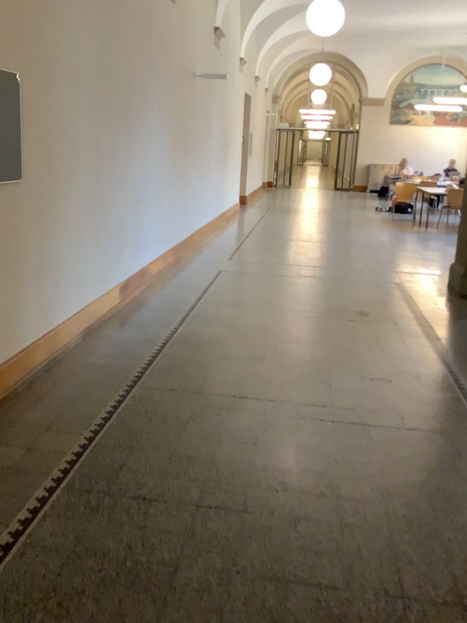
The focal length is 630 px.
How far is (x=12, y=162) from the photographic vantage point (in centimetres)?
338

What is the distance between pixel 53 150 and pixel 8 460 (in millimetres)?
2013

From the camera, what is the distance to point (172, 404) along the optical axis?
12.2 ft

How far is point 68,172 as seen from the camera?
4247mm

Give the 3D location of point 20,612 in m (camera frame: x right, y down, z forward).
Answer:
(-0.68, 0.97, 2.06)

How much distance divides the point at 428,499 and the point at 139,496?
4.20 feet

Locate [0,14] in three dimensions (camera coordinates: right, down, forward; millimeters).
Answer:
(-1209, -1539, 3155)

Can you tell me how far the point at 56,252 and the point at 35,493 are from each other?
1.93 meters

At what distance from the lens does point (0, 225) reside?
11.2 ft

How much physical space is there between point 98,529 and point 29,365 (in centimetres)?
167

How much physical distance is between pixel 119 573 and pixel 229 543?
0.44 m

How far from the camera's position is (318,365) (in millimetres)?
4483

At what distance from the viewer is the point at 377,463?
319cm

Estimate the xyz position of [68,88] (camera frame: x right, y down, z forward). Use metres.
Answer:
(-1.10, -1.49, 4.12)

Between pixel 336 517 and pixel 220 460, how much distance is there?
2.13ft

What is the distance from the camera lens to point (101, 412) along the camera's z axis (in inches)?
139

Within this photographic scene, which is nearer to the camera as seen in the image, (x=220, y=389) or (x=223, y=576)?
(x=223, y=576)

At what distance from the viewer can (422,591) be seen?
2297mm

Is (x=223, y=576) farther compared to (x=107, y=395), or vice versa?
(x=107, y=395)

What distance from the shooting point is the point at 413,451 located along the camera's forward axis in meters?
3.34
